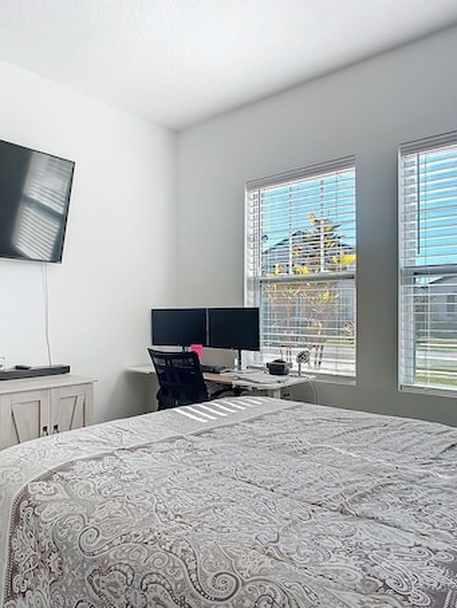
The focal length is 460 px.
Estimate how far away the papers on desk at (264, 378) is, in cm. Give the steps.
Edges: (234, 375), (289, 378)
Real size: about 38.7 cm
Size in the image = sqrt((289 - 234)^2 + (378 - 375)^2) = 55 px
Distance from the camera = focal length * real size / size in the image = 460 * 38.7 / 55 = 323.7 cm
